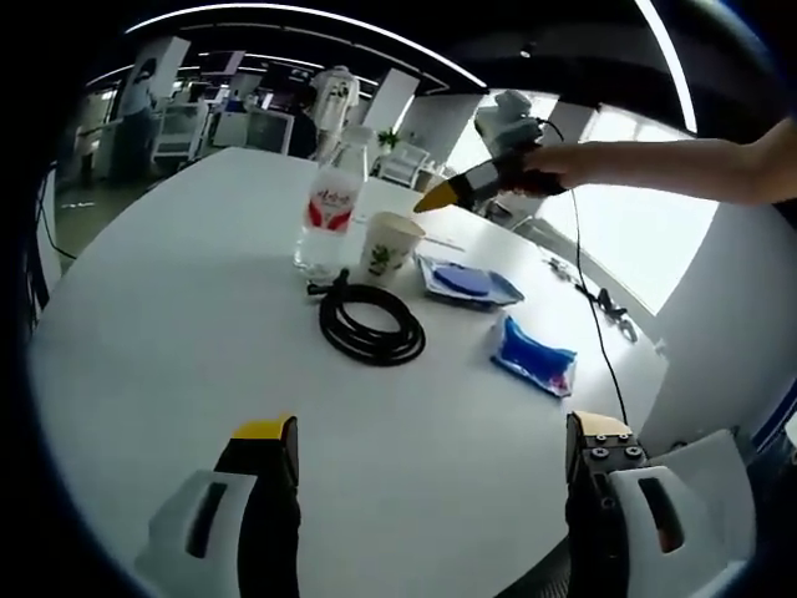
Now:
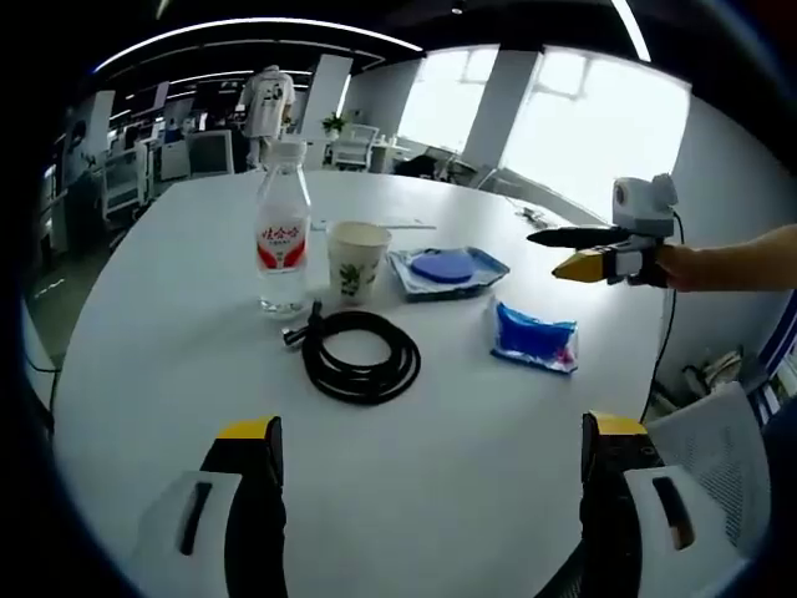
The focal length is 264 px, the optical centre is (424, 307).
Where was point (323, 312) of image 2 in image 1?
[349, 279]
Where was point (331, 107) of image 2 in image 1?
[389, 122]
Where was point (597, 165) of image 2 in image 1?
[629, 230]
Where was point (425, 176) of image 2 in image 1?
[464, 208]
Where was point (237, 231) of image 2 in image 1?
[283, 201]
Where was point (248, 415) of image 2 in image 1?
[254, 340]
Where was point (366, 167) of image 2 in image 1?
[410, 187]
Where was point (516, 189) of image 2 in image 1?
[548, 241]
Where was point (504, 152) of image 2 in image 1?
[544, 203]
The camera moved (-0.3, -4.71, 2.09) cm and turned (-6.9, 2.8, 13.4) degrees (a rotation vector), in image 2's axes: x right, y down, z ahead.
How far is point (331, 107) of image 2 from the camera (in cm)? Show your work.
In image 1: (389, 122)
Lens distortion: too large to triangulate
Depth by eye ≈ 389.0 cm
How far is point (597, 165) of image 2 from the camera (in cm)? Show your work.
In image 1: (629, 230)
Lens distortion: too large to triangulate
Depth by eye ≈ 178.7 cm
